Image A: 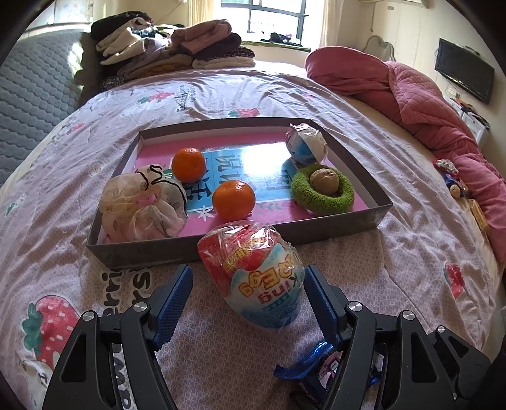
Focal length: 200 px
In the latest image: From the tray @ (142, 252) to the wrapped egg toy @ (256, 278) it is 9.5 cm.
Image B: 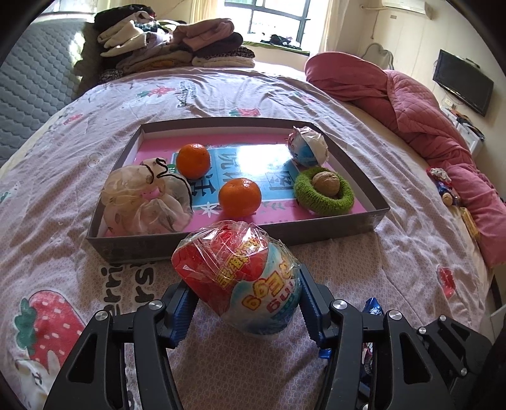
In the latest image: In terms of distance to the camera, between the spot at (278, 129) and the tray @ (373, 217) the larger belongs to the spot at (278, 129).
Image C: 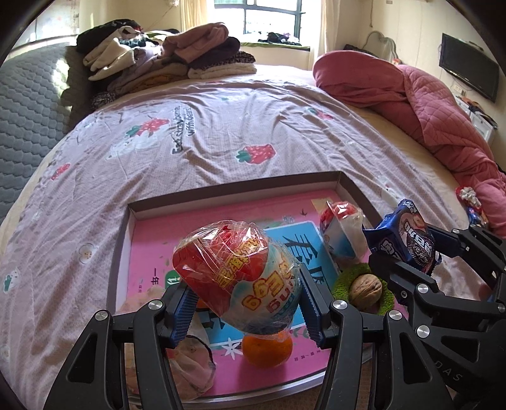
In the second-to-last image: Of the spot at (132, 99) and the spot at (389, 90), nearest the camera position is the spot at (132, 99).
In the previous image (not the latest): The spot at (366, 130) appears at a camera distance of 40.7 cm.
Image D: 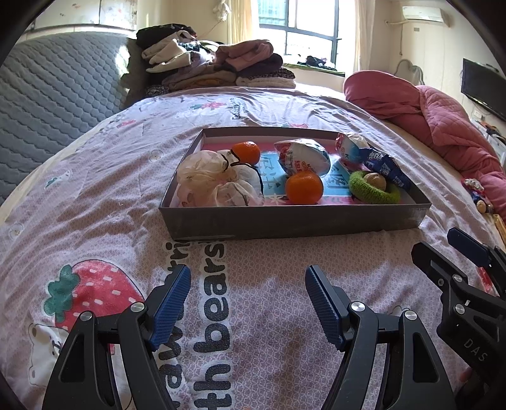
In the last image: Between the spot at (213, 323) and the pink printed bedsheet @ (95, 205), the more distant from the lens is the pink printed bedsheet @ (95, 205).
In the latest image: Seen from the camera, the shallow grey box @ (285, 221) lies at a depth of 15.9 cm.
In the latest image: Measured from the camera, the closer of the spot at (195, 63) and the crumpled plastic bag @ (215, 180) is the crumpled plastic bag @ (215, 180).
